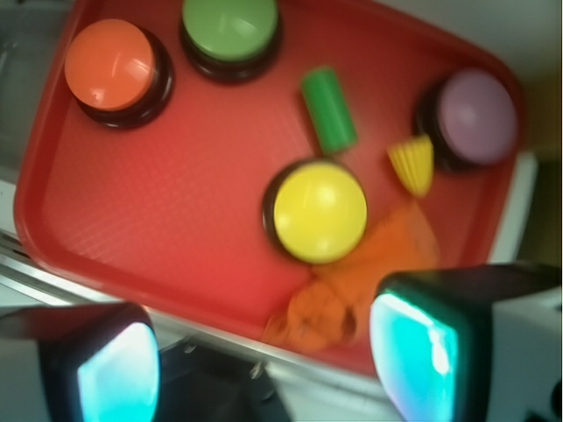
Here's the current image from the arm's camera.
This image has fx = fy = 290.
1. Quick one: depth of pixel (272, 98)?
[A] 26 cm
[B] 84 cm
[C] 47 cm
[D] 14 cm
[A] 26 cm
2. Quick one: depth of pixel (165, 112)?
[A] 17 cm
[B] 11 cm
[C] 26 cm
[C] 26 cm
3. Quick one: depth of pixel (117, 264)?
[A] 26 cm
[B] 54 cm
[A] 26 cm
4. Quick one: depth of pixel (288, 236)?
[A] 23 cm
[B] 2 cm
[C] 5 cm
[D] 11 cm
[A] 23 cm
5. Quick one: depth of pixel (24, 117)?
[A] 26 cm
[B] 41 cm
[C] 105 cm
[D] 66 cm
[A] 26 cm
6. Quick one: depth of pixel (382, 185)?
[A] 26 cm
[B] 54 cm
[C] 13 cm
[A] 26 cm
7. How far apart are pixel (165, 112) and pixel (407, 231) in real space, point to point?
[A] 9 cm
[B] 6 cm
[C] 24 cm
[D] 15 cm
[C] 24 cm
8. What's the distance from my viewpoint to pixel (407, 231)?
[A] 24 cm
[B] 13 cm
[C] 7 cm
[A] 24 cm
